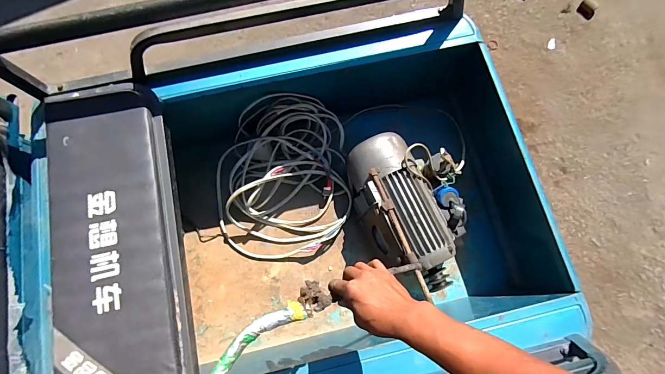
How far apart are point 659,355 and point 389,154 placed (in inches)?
44.02

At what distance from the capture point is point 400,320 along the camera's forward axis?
41.4cm

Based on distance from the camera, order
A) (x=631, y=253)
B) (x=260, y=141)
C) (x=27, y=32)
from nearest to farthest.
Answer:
(x=27, y=32) < (x=260, y=141) < (x=631, y=253)

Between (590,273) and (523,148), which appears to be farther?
(590,273)

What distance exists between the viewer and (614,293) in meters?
1.10

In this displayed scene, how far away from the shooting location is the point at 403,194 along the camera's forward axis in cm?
76.2

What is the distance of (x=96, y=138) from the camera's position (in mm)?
632

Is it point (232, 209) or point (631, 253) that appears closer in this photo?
point (232, 209)

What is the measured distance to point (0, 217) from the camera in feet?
2.03

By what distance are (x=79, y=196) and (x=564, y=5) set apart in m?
1.70

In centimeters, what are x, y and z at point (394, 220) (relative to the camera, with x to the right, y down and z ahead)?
(13.7, 7.4, 72.5)

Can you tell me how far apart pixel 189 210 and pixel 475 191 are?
0.77 m

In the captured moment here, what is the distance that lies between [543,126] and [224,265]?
1.22 m

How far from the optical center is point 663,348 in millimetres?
1037

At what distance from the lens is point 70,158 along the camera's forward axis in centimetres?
62.0

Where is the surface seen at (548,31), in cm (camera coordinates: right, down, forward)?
(84.4, -60.6, 127.8)

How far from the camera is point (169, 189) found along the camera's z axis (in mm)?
640

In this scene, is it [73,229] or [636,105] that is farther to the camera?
[636,105]

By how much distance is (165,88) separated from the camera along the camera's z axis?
2.292 feet

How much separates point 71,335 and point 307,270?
492mm

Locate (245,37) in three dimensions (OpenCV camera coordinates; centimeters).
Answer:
(-37.0, -63.3, 138.9)

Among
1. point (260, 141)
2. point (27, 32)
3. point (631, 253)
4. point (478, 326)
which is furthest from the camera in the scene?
point (631, 253)

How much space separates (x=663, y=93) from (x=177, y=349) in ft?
5.33
